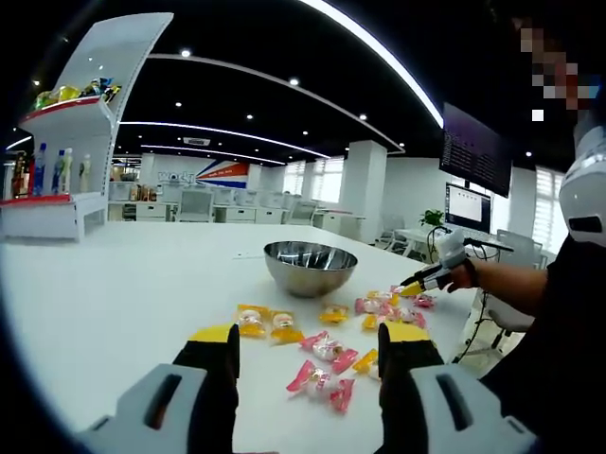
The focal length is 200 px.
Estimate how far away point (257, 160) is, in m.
6.287
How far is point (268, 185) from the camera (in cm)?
702.6
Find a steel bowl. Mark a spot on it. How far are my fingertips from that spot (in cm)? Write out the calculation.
Where the fingertips would meet: at (305, 307), depth ≈ 12.4 cm
Steel bowl: at (310, 270), depth ≈ 32.6 cm
Ahead = object depth − fingertip depth = 32.6 − 12.4 = 20.2 cm
Right of the fingertips ≈ 0.4 cm
Down from the fingertips ≈ 1.5 cm
Distance = √(ahead² + right² + down²) = √(20.2² + 0.4² + 1.5²) = 20.3 cm
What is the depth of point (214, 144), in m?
5.603
